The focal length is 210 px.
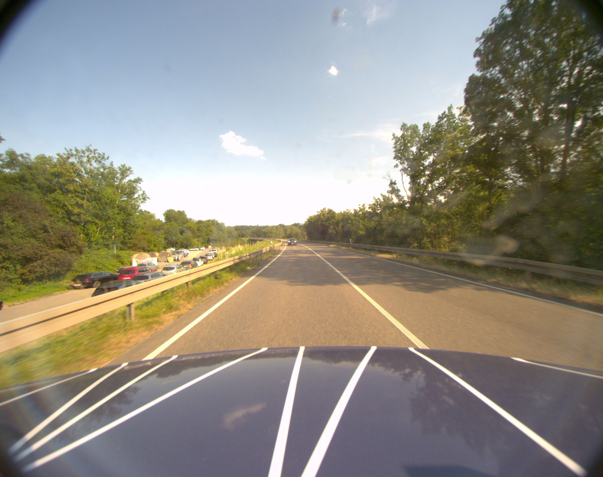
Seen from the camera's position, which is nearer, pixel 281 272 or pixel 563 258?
pixel 563 258

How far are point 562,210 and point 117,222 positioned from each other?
51280mm

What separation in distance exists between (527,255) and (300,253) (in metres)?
16.8

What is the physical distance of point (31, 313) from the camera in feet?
43.8

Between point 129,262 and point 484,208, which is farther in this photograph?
point 129,262

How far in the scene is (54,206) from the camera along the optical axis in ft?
82.5

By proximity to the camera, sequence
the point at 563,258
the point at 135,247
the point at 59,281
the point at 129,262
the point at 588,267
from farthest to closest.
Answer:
the point at 135,247
the point at 129,262
the point at 59,281
the point at 563,258
the point at 588,267

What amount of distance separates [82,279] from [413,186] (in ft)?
103

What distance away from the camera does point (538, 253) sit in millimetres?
7447

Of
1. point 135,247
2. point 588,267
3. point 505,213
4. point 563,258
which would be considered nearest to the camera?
point 588,267

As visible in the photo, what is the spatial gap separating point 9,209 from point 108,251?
46.7 ft

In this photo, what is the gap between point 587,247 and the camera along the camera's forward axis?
6.50 m

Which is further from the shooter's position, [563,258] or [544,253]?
[544,253]

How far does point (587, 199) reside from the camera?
6.40 metres

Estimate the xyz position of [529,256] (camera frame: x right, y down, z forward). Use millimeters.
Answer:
(7965, 543, 7424)

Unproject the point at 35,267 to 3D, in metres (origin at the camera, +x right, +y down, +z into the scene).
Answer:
(-24.21, 2.38, 19.19)

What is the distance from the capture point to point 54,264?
788 inches

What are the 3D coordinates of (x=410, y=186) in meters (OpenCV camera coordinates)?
(9.61, -4.82, 18.88)

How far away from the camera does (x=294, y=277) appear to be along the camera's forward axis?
898 centimetres

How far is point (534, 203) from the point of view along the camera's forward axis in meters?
8.01

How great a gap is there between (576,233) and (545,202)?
1.71 metres

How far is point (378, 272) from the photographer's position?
9.62 meters

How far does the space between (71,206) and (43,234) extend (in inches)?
608
